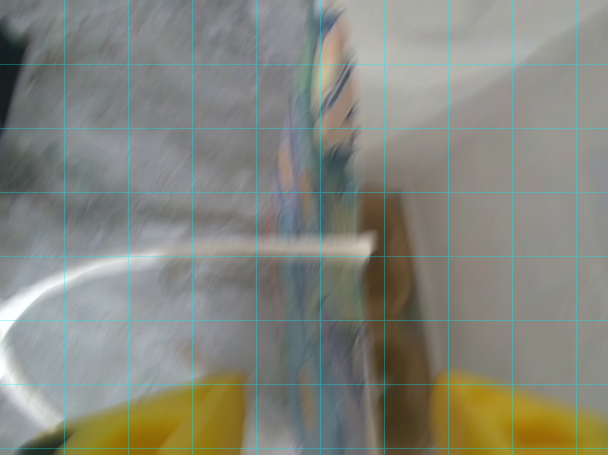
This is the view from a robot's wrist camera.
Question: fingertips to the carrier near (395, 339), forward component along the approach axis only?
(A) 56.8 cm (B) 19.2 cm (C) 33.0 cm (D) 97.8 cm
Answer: B

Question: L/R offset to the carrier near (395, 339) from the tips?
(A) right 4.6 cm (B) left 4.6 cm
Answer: A

